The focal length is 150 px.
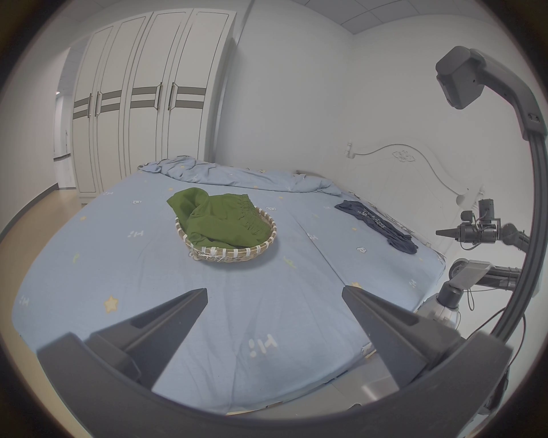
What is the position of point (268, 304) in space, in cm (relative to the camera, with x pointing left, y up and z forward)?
(1.2, -18.4, 28.8)

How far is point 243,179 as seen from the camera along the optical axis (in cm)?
94.0

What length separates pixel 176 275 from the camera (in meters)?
0.29

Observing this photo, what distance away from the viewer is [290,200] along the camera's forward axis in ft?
2.94

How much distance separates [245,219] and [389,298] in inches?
20.51

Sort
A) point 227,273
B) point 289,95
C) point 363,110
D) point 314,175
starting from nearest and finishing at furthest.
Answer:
point 227,273 < point 363,110 < point 289,95 < point 314,175

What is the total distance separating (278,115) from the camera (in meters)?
1.64

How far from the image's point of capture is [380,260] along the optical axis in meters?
0.52

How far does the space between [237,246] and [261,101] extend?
187.7 cm

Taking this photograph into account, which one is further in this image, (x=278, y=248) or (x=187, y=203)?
(x=278, y=248)

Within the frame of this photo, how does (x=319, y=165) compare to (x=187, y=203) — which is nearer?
(x=187, y=203)

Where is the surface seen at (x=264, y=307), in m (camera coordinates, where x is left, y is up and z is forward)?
(0.021, -0.186, 0.281)

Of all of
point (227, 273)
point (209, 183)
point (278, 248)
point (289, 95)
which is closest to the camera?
point (227, 273)

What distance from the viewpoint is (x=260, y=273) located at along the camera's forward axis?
0.36 m

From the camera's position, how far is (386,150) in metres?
1.10

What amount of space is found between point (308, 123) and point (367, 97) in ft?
2.74

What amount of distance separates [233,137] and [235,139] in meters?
0.04

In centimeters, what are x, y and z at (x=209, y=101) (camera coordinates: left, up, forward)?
(54.3, 98.9, 97.2)

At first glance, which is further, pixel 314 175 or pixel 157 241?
pixel 314 175

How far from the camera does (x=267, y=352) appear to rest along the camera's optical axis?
0.654 ft

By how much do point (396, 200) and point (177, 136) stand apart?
6.523ft

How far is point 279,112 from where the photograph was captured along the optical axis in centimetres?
162.3

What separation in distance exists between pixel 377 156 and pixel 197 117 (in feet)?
5.59
